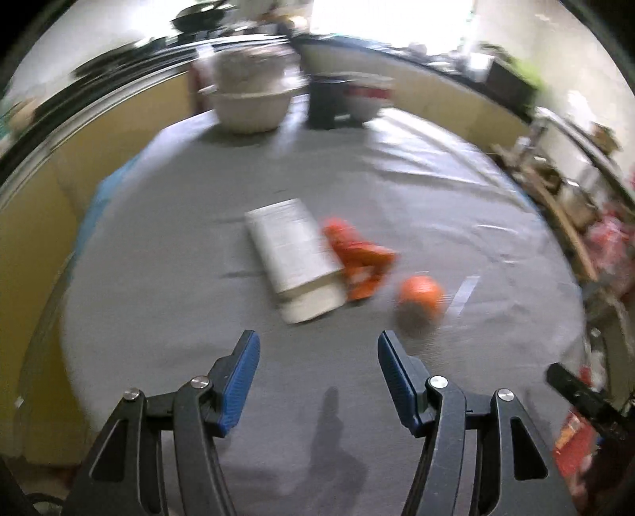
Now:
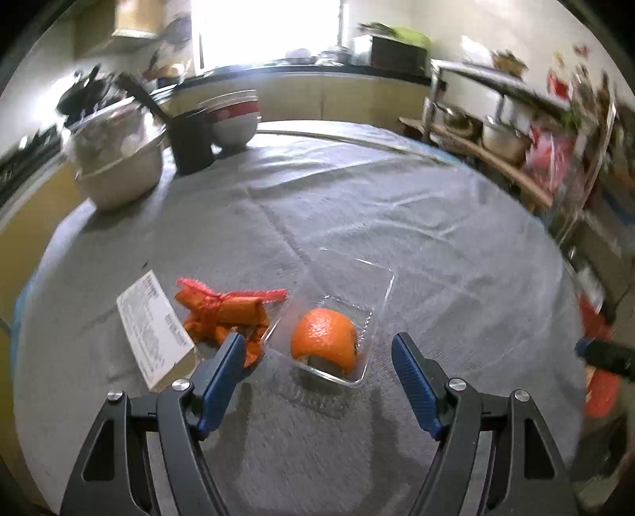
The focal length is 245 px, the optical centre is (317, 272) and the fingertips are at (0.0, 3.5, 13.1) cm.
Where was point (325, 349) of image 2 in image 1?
[429, 303]
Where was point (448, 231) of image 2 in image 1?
[509, 262]
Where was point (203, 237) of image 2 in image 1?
[334, 190]
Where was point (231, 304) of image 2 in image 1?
[371, 250]
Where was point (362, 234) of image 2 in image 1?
[451, 237]
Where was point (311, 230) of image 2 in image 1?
[418, 219]
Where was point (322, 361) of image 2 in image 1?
[421, 311]
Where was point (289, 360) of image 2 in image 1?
[392, 304]
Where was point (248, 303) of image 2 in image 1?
[382, 254]
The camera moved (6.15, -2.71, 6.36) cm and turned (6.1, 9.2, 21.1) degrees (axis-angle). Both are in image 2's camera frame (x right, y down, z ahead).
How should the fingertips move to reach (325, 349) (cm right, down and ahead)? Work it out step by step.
Same point in image 1: (429, 303)
Lens distortion: too large to triangulate
Depth ≈ 13.0 cm
Right of the camera ≈ 0.5 cm
Down from the camera ≈ 4.3 cm
From the fingertips = (right, down, depth) − fingertips = (0.5, 4.3, 13.0) − (0.0, 3.5, 13.1) = (0.5, 0.8, -0.1) cm
Between the fingers? yes
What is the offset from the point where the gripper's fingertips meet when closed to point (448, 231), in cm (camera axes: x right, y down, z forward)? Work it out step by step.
Same point in image 1: (509, 262)
Lens distortion: too large to triangulate
Depth ≈ 25.6 cm
Right of the camera ≈ 15.5 cm
Down from the camera ≈ -4.9 cm
From the fingertips = (right, down, depth) − fingertips = (15.5, -4.9, 25.6) − (0.0, 3.5, 13.1) = (15.5, -8.4, 12.5) cm
Between the fingers? no
